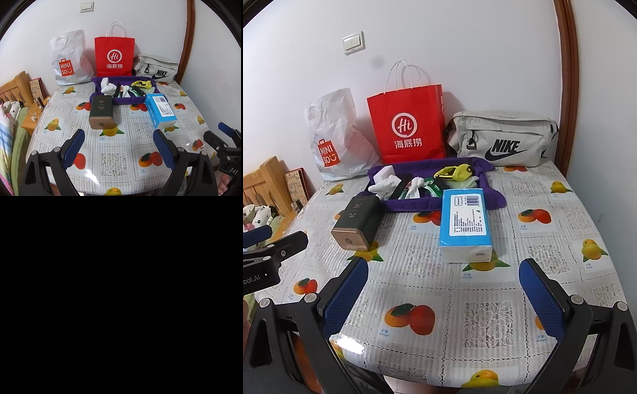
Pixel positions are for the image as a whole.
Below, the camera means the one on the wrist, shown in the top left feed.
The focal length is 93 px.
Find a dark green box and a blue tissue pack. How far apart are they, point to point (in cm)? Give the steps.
Dark green box: pixel (101, 111), depth ≈ 30.6 cm
Blue tissue pack: pixel (160, 110), depth ≈ 33.3 cm
Difference across the image ≈ 21.8 cm
Depth difference = 33.3 - 30.6 = 2.7 cm
Distance = √(difference across the image² + depth difference²) = √(21.8² + 2.7²) = 22.0 cm
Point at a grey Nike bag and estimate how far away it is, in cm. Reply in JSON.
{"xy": [156, 69], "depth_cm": 54.4}
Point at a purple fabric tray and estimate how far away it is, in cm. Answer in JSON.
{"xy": [104, 80], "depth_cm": 46.9}
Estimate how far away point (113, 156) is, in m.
0.256
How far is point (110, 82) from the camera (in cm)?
54.6
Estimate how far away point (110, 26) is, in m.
0.442
